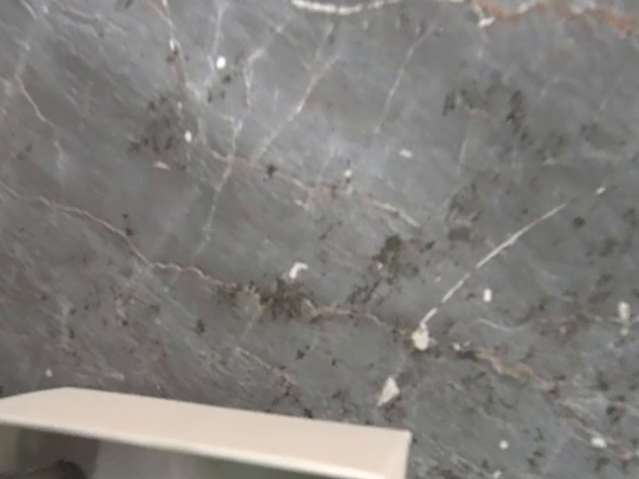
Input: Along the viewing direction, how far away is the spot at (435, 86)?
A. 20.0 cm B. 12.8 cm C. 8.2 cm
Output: B
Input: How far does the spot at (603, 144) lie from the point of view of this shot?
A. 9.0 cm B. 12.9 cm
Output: B
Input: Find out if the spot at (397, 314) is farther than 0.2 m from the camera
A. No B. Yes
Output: A
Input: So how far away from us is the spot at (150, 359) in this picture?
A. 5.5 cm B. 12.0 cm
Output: B
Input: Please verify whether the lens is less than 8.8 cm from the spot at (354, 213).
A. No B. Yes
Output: A
